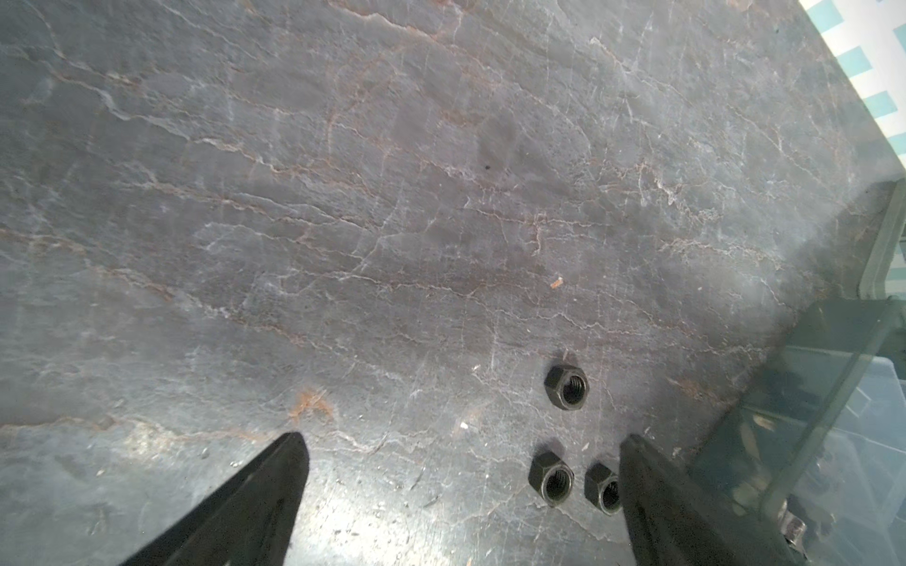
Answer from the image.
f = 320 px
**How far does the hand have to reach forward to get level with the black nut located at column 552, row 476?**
Around 0.047 meters to go.

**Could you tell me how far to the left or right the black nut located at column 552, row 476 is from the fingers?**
0.053 meters to the right.

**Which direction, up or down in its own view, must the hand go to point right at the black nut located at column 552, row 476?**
Down from the camera's view.

